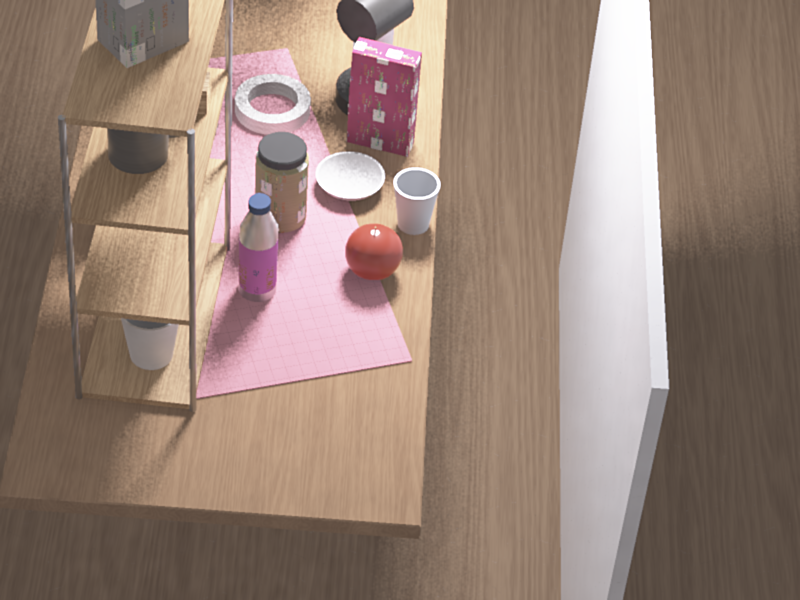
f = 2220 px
(1) How far is the bowl at (x=350, y=175) from point (x=247, y=90)? Roughly is fine.
Solution: Around 0.2 meters.
(2) Estimate, in the real 3D scene, the distance from the jar at (x=283, y=178) to the cup at (x=415, y=199). Roughly is fine.
Solution: Around 0.2 meters.
(3) What distance is point (x=247, y=90) from the camera at? Roughly is fine.
Solution: Around 3.3 meters.
